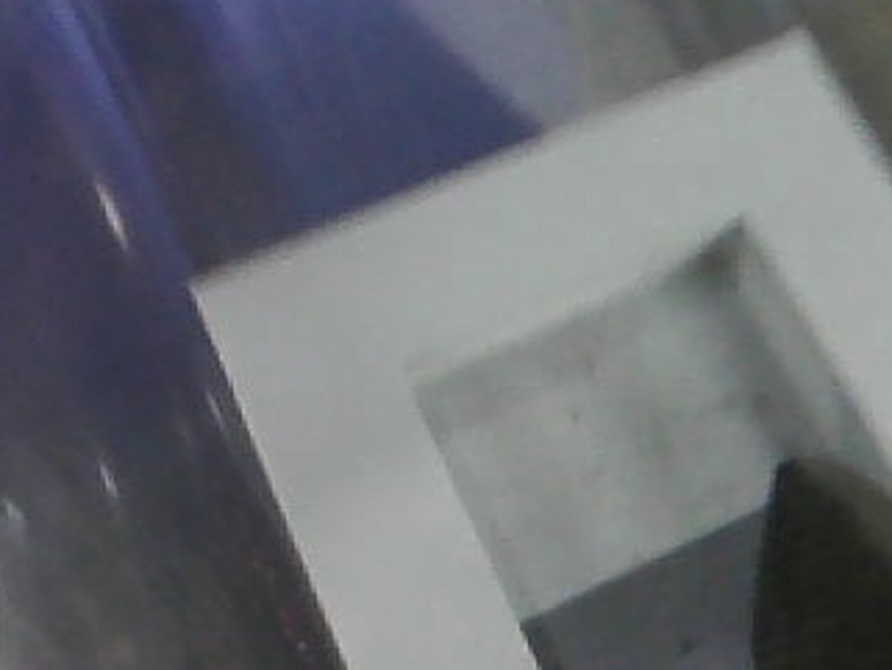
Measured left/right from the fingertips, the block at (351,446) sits 3 millimetres left.
